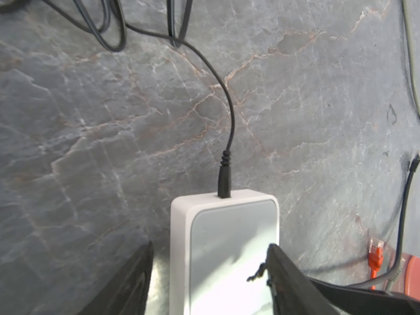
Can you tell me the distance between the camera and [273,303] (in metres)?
0.086

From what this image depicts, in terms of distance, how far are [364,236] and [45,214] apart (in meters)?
0.349

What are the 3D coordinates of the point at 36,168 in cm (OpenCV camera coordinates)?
(-7.4, 0.4, 7.4)

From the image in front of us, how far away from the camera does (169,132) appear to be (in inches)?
4.09

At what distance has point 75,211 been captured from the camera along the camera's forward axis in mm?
81

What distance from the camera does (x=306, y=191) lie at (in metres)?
0.179

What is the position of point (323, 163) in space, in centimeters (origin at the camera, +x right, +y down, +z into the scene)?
(12.2, 0.6, 19.5)

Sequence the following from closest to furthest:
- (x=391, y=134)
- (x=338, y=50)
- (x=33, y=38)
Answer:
1. (x=33, y=38)
2. (x=338, y=50)
3. (x=391, y=134)

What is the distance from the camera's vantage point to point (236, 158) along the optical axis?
0.431ft

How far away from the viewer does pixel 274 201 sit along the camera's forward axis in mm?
118

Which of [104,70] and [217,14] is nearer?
[104,70]

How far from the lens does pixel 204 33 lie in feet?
0.375

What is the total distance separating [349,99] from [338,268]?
192 millimetres

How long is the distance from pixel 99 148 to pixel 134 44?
0.178ft

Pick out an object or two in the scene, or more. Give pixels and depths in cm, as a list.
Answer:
- black power lead (223,183): 10.8 cm
- white switch (222,246): 9.6 cm

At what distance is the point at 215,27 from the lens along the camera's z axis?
0.388 feet

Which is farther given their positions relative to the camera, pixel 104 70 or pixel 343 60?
pixel 343 60

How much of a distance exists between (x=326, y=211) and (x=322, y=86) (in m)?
0.126
